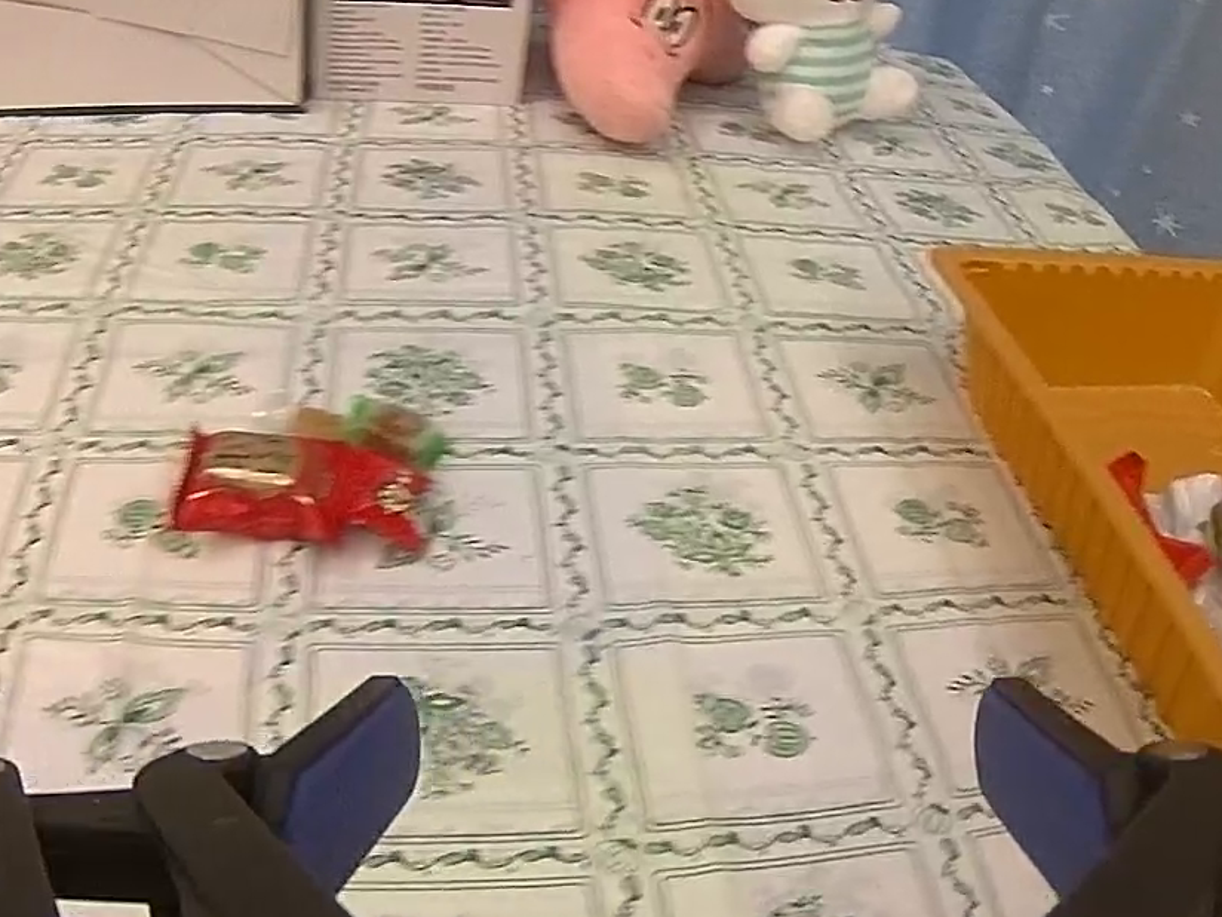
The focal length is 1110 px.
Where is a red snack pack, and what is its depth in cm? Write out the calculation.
Position in the image: (289, 487)
Opposite edges: (296, 541), (305, 434)
Apparent size = sqrt((305 - 296)^2 + (541 - 434)^2) = 107 px
Real size ≈ 3.8 cm
Depth = focal length * real size / apparent size = 1110 * 3.8 / 107 = 39.4 cm
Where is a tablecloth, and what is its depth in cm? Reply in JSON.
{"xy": [579, 318], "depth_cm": 50.8}
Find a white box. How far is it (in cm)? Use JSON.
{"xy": [97, 8], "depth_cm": 55.3}
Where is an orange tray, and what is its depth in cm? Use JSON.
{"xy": [1101, 318], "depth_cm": 52.7}
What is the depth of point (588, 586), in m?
0.389
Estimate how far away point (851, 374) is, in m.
0.516
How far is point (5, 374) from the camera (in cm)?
40.9
